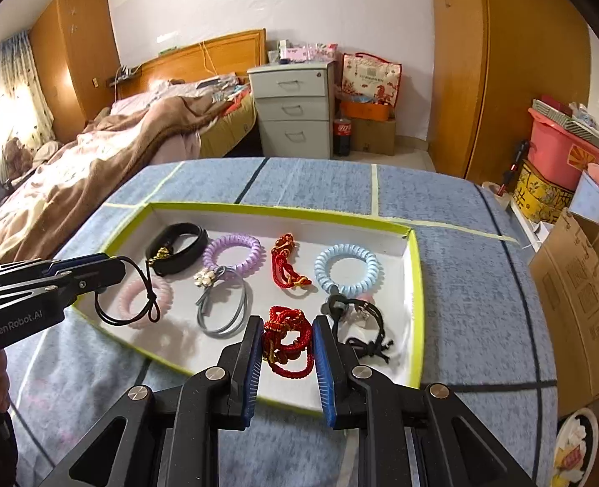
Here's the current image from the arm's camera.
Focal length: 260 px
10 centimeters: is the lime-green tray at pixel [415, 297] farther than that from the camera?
Yep
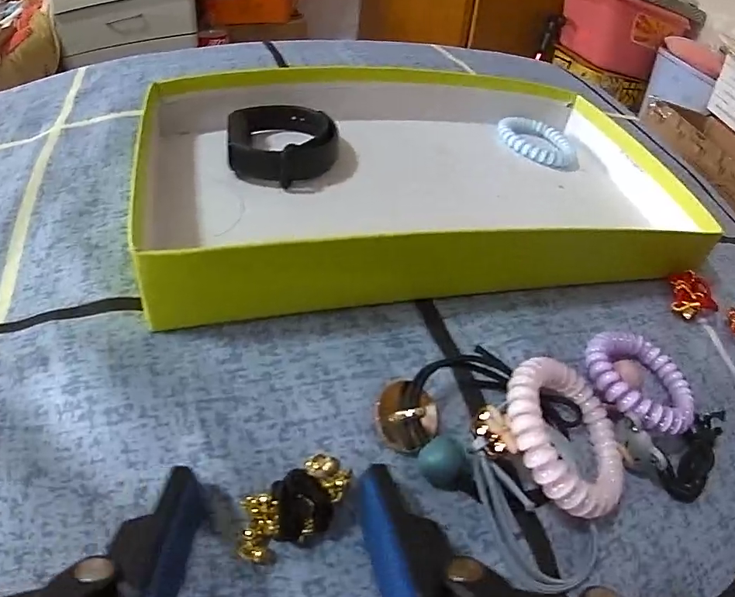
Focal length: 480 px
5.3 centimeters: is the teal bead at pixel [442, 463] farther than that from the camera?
Yep
